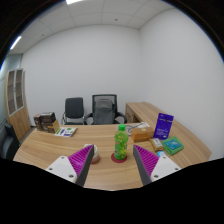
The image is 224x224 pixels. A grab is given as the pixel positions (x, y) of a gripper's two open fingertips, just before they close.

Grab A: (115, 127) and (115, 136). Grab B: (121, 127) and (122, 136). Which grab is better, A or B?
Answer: B

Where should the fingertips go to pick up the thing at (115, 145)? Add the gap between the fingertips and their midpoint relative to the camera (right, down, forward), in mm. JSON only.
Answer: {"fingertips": [[115, 131], [128, 132]], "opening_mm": 55, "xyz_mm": [40, 91, 372]}

